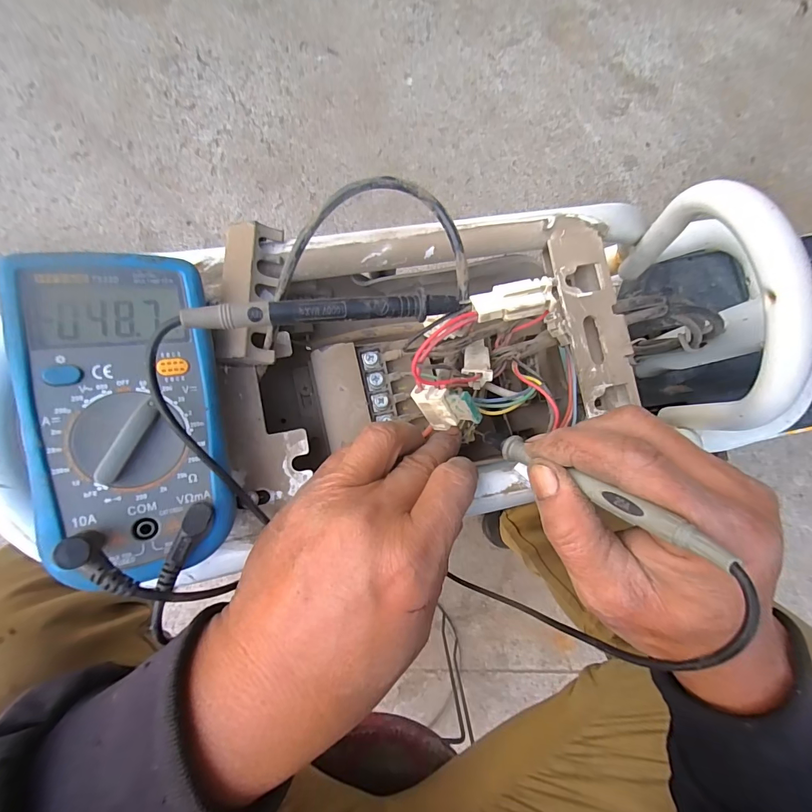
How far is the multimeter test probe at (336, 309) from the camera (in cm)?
16.2
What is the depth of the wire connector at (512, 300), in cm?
17.6
